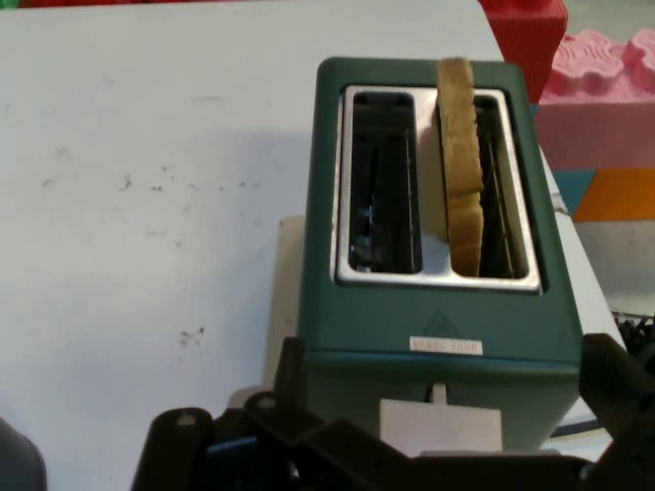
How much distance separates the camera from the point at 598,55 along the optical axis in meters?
0.982

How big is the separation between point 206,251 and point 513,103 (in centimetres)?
25.6

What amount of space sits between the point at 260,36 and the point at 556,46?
1.509ft

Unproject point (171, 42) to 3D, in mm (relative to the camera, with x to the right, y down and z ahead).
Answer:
(-164, -212, 652)

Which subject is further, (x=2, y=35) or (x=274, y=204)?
(x=2, y=35)

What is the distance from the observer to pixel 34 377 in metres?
0.421

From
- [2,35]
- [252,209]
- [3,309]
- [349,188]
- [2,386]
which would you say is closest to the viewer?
[349,188]

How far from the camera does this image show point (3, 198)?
51.9cm

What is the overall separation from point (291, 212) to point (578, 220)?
850mm

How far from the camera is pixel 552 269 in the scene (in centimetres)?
28.7

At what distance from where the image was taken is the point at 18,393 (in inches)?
16.31

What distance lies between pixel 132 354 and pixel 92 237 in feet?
0.378

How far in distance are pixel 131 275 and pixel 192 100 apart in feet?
0.674

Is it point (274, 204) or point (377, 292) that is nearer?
point (377, 292)

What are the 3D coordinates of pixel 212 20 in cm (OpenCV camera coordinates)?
(-12.6, -24.4, 67.7)

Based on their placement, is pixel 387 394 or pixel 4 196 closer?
pixel 387 394

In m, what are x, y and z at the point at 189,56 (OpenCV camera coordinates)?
(-0.142, -0.193, 0.638)

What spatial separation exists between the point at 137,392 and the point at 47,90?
34.3cm

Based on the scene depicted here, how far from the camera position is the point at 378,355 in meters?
0.260

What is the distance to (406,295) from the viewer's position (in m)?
0.275

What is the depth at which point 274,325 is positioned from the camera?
1.465 ft

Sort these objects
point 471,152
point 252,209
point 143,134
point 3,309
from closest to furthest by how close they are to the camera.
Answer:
point 471,152, point 3,309, point 252,209, point 143,134

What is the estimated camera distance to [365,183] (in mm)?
415
